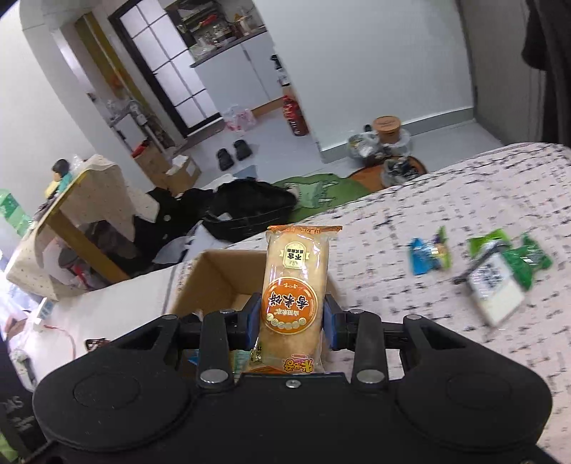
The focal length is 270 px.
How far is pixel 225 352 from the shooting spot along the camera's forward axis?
67mm

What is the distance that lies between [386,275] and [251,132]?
2051 mm

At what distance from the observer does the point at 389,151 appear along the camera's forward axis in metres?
1.14

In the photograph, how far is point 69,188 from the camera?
1.760 ft

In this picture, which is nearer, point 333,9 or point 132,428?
point 132,428

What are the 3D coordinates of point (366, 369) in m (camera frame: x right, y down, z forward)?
(0.018, 0.034, 0.060)

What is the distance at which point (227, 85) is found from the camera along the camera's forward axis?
209.1 cm

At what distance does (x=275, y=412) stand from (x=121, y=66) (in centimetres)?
342.0

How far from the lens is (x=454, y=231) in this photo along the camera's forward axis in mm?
299

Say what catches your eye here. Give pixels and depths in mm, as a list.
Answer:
- cardboard box (214, 275): 340 mm
- black-and-white patterned cover (446, 199): 335 mm
- orange rice-cracker packet (296, 285): 129 mm
- blue packet (426, 255): 279 mm

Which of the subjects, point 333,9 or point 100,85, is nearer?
point 333,9

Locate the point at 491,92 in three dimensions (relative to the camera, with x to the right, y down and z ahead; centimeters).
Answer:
(95.2, -68.4, 87.4)

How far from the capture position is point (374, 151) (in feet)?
3.67

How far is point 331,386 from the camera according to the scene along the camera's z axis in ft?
0.18

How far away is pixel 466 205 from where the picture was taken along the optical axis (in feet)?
1.02

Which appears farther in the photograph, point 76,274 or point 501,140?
point 76,274

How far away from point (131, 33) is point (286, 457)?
3.43m

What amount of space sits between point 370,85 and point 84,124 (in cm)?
158.8
